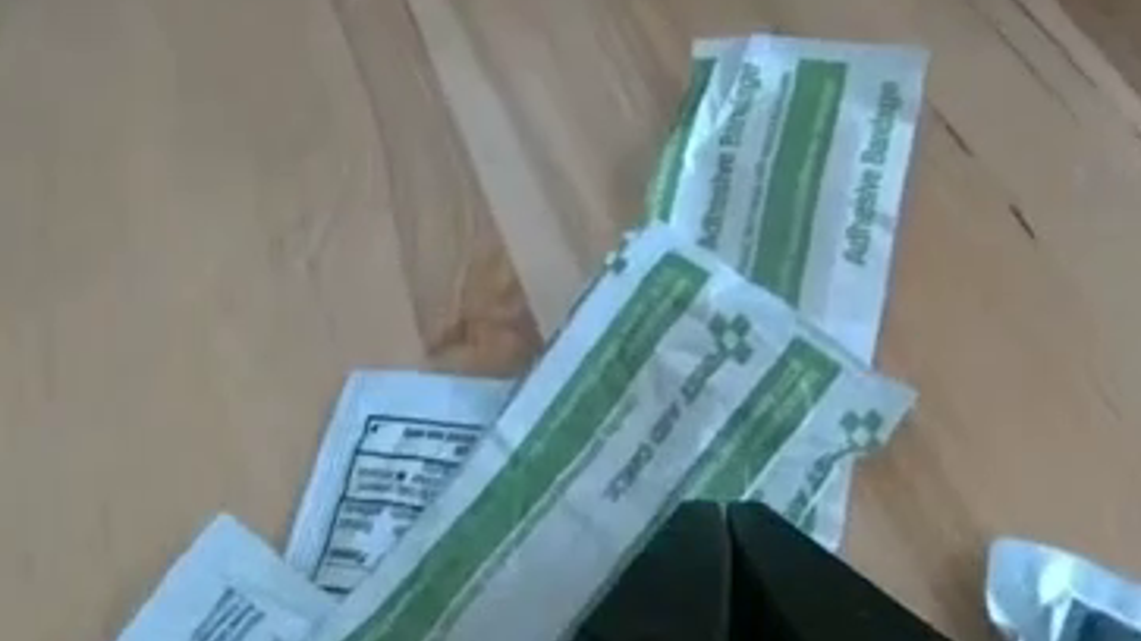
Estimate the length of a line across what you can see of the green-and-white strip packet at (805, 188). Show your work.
True span ≈ 3.4 cm
Endpoints: (662, 162), (900, 206)
Span in pixels = √((900 - 662)² + (206 - 162)²) = 242 px
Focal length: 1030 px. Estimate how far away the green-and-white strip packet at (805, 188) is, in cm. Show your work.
Distance = focal length × true span / span in pixels = 1030 × 3.4 / 242 = 14.5 cm
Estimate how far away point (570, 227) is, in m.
0.147
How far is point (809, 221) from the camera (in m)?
0.139
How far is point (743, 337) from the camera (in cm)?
13.2
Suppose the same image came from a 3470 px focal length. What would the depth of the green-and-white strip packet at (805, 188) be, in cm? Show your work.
Distance = focal length × true span / span in pixels = 3470 × 3.4 / 242 = 48.8 cm
